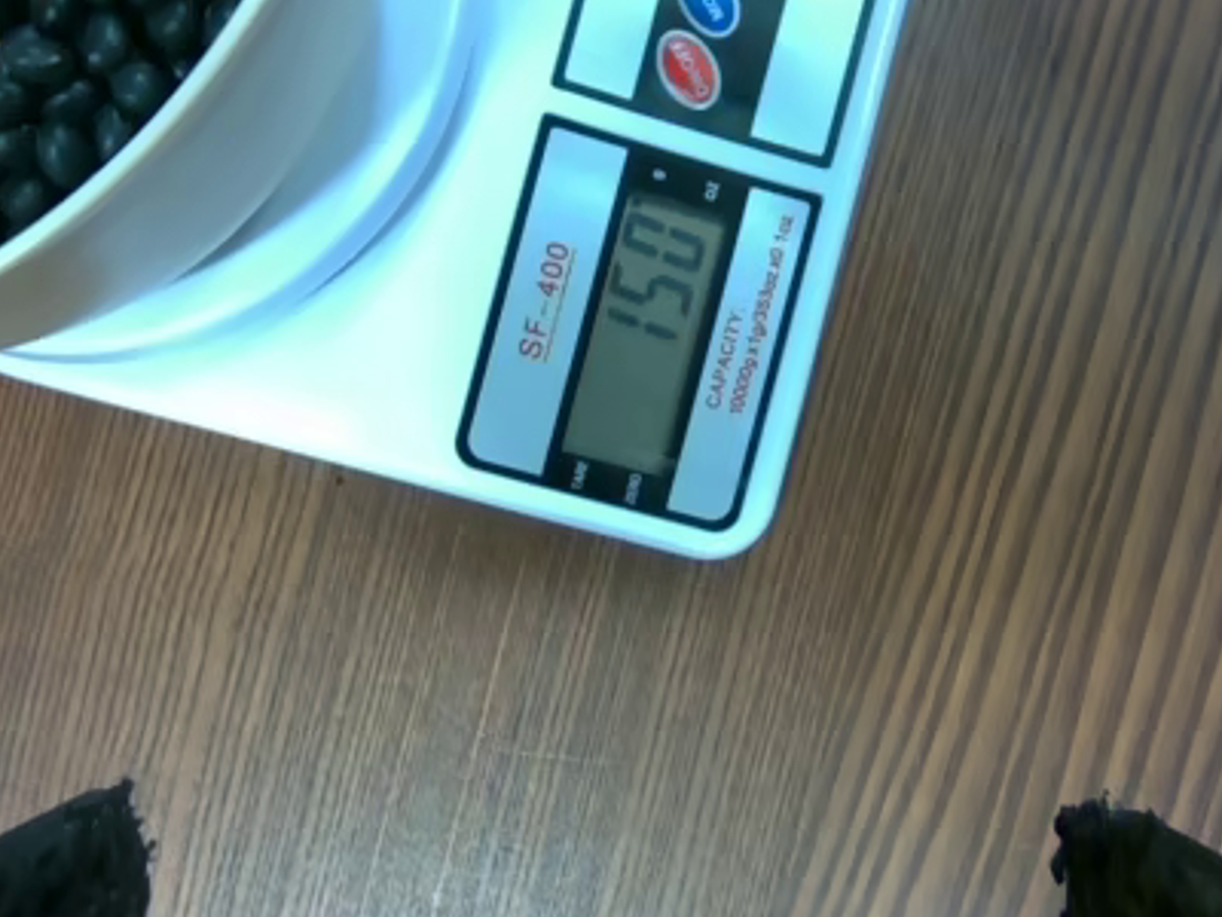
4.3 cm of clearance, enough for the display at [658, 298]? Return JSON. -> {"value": true}
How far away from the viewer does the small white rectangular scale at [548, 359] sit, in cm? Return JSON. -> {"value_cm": 18.7}
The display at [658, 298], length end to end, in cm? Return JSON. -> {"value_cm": 5.0}
